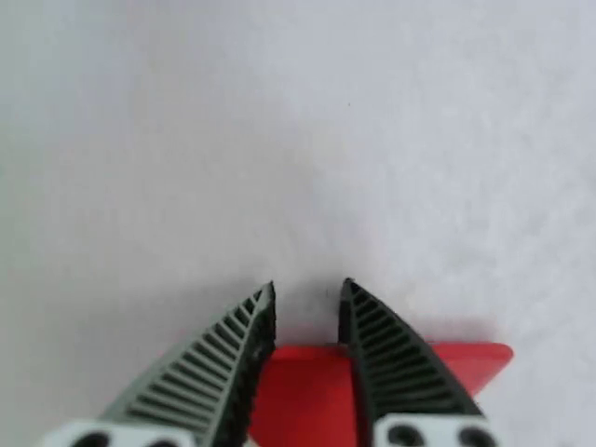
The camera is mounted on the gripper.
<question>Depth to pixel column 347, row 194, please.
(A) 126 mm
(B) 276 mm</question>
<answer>A</answer>
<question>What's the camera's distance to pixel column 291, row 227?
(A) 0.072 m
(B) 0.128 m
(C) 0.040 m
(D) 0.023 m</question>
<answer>B</answer>
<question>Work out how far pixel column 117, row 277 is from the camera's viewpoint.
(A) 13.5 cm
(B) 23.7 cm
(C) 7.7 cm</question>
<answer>A</answer>
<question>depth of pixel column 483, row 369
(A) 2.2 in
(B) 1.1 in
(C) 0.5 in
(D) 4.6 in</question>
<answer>D</answer>
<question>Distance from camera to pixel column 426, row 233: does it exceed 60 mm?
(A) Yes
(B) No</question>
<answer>A</answer>
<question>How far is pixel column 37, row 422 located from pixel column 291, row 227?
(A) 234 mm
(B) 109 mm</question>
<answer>B</answer>
